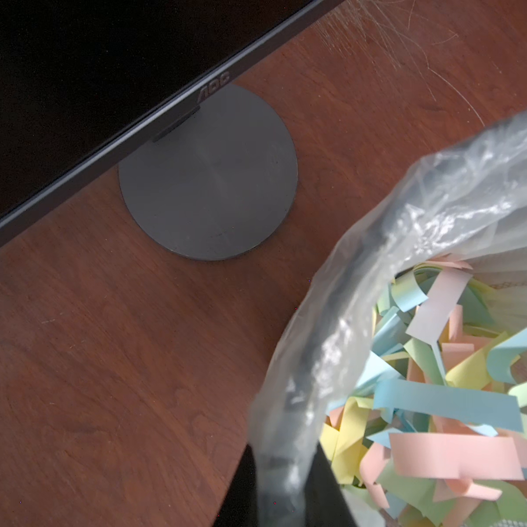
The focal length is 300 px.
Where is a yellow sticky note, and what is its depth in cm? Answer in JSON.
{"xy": [468, 374], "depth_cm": 18.6}
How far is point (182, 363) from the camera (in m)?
0.31
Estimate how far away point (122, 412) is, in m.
0.30
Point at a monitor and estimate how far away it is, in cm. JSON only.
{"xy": [20, 94], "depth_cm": 12.0}
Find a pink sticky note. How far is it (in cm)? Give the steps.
Location: (445, 456)
Opposite edges: (391, 454), (518, 458)
Apparent size = sqrt((518 - 391)**2 + (458 - 454)**2) = 127 px
Actual size ~ 6.7 cm
Distance from the camera = focal length * actual size / apparent size = 300 * 6.7 / 127 = 15.8 cm
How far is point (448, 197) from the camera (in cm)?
8.1
